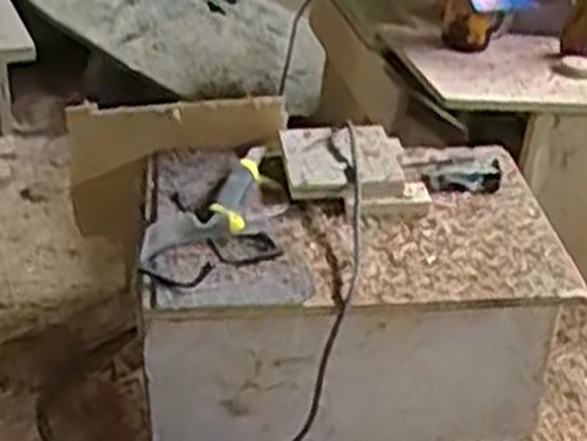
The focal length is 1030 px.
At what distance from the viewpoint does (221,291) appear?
42.08 inches

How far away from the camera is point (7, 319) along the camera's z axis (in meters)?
1.535

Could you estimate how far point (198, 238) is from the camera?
1.135 metres

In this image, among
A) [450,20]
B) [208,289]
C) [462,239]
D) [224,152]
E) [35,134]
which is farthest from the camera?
[35,134]

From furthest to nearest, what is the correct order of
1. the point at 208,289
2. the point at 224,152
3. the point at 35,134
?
the point at 35,134 → the point at 224,152 → the point at 208,289

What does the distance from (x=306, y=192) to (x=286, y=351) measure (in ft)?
0.682

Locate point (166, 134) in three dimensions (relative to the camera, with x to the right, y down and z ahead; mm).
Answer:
(-167, -113, 1374)

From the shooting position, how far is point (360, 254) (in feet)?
3.723

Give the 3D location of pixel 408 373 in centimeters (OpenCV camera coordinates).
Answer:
(13.6, 18.0, 119.6)

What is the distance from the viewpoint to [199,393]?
47.26 inches

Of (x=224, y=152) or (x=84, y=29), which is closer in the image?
(x=224, y=152)

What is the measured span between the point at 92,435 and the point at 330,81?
4.029 ft

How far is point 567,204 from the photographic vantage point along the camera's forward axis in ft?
5.098

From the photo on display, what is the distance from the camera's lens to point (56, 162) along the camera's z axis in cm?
227.7

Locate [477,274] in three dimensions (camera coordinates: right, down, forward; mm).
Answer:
(202, 60, 1120)

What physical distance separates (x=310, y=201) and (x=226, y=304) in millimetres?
226

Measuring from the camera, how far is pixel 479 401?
1.237 metres

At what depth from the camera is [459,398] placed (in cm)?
123.0

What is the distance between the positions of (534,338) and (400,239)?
0.640ft

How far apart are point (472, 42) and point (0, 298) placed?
84.1 centimetres

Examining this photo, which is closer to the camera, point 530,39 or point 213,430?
point 213,430

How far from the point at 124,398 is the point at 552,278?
606mm

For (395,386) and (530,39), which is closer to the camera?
(395,386)
